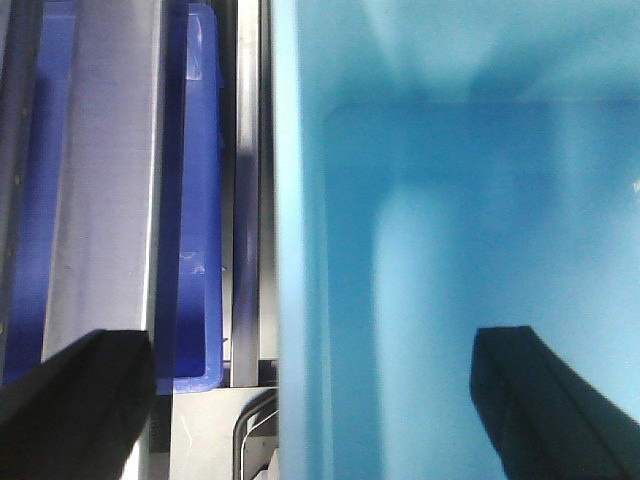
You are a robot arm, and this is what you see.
Prompt: Identify whichever of the spot at (x=287, y=165) and the spot at (x=566, y=360) lies farther from the camera. Reply in plain English.
Response: The spot at (x=566, y=360) is further.

Prompt: Identify whichever of the spot at (x=599, y=434) and the spot at (x=591, y=287) lies farther from the camera. Reply in plain English.
Response: The spot at (x=591, y=287) is further.

Prompt: Is the spot at (x=155, y=178) less than 400 mm from the camera? (yes/no)
Response: yes

Prompt: What depth would a depth sensor at the camera report for the spot at (x=482, y=85)? Reply in plain English.
Response: Somewhere near 211 mm.

Prompt: Estimate, in the real 3D scene, the distance from the spot at (x=566, y=360) to the spot at (x=599, y=434). Reply in plain English.
Response: Straight line: 128 mm.

Prompt: how far away is the spot at (x=379, y=235) from the camera in this shot
Reply in plain English.
Response: Depth: 198 mm.

Prompt: I'm wondering how far the spot at (x=287, y=165) is from the spot at (x=379, y=235). Reply in plain English.
Response: About 87 mm, straight-line.

